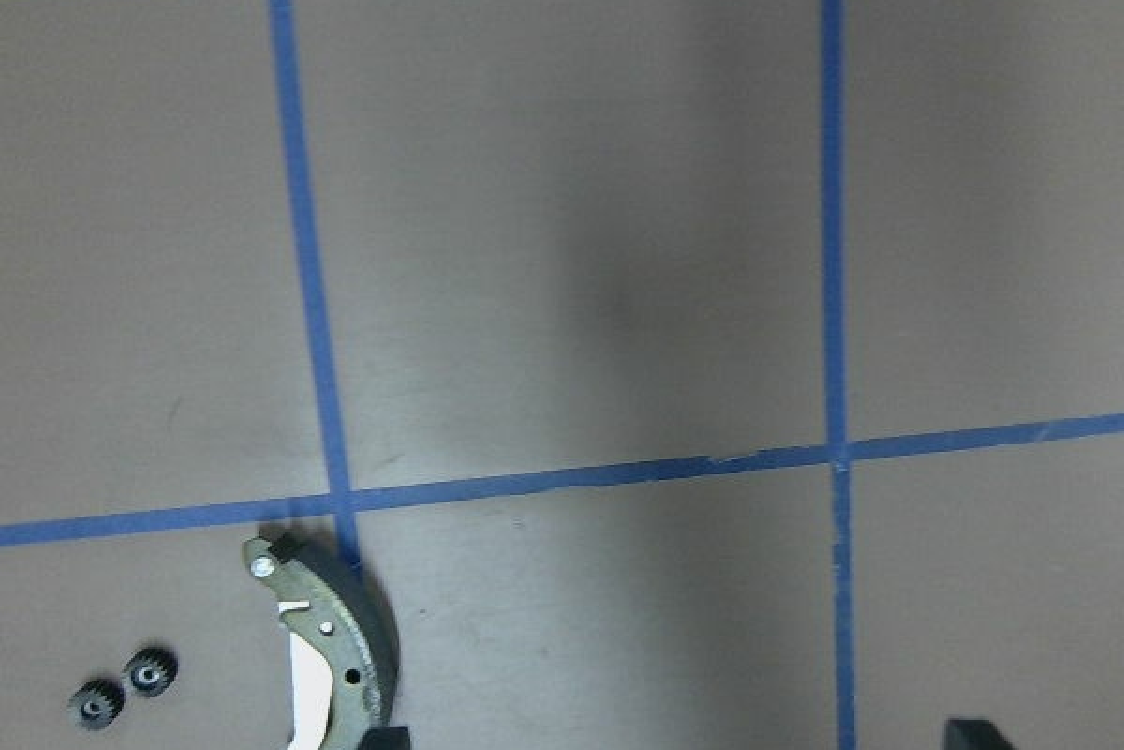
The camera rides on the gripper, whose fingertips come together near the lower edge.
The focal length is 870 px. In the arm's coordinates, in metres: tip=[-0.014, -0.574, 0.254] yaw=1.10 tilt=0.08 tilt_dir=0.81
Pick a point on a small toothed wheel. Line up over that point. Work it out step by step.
Small toothed wheel: at (98, 702)
Going straight down, the gripper lands at: (594, 476)
Offset right in the image ≈ -0.238 m
Offset up in the image ≈ -0.099 m
Image right, in the arm's axes = (cos(yaw), sin(yaw)) = (cos(1.10), sin(1.10)) = (0.454, 0.891)
Image up, in the arm's axes = (-sin(yaw), cos(yaw)) = (-0.891, 0.454)
Move = offset right × image right + offset up × image up = -0.238 × (0.454, 0.891) + (-0.099) × (-0.891, 0.454) = (-0.020, -0.257) m
Target = tip + move = (-0.014, -0.574) + (-0.020, -0.257) = (-0.034, -0.831) m
Distance to move = √((-0.020)² + (-0.257)²) = 0.258 m
Lined up before moving (within 0.02 m)? 0.258 ≥ 0.02, so no
